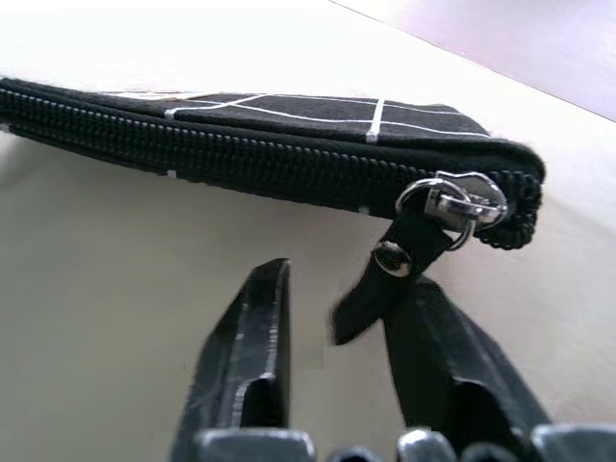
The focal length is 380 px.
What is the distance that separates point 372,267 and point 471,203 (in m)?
0.02

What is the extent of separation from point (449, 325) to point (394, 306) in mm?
13

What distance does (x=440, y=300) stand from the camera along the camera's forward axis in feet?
0.24

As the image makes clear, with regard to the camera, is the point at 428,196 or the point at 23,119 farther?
the point at 23,119

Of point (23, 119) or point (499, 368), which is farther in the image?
point (23, 119)

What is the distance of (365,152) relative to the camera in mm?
78

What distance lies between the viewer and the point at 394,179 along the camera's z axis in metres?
0.08

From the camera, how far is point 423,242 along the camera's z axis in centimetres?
7.2

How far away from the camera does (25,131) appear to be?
0.11 meters

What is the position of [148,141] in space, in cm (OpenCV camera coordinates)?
(-3.7, -2.2, 9.1)

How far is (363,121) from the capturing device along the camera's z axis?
0.295 feet

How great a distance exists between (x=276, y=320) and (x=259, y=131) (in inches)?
1.66

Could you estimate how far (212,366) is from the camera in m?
0.06

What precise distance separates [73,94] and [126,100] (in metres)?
0.01

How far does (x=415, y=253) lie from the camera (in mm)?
73

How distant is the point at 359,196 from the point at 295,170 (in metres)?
0.01

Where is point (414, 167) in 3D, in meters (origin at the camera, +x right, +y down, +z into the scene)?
(0.022, -0.013, 0.075)

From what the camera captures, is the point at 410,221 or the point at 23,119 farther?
the point at 23,119

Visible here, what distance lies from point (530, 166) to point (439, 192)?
1.9cm

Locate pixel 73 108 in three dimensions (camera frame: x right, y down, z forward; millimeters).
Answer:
(-60, -32, 98)

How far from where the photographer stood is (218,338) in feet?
0.22
